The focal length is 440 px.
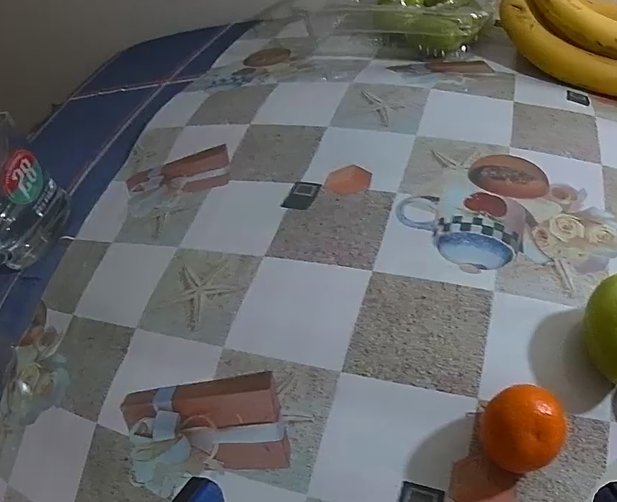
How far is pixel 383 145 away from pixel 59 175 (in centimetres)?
32.7

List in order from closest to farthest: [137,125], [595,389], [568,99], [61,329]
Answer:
1. [595,389]
2. [61,329]
3. [568,99]
4. [137,125]

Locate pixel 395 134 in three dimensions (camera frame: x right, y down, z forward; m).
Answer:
(0.058, -0.085, 0.306)

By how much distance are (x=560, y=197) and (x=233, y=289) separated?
0.20 meters

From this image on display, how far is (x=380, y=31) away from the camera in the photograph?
1.250 feet

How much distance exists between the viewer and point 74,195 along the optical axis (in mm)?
368

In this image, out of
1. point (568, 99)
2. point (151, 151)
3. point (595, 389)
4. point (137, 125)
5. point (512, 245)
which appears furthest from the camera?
point (137, 125)

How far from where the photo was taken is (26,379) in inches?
9.95

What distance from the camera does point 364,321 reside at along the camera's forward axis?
21.8 cm

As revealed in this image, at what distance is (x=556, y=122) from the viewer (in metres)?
0.29

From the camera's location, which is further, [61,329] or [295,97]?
[295,97]

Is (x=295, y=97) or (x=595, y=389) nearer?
(x=595, y=389)

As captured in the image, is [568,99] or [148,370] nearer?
[148,370]

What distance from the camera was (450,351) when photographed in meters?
0.20

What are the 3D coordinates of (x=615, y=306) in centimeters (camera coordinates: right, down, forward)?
(13.2, 1.9, 15.9)

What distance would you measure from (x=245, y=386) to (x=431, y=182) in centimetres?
16.5

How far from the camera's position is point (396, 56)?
15.28 inches

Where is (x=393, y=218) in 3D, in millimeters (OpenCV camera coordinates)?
(49, -19, 257)

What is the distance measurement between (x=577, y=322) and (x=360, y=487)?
135 mm

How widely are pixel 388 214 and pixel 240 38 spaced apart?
36.3cm

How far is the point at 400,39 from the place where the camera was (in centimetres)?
37.6

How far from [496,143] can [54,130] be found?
19.99 inches

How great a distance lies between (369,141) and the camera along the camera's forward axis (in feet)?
1.00
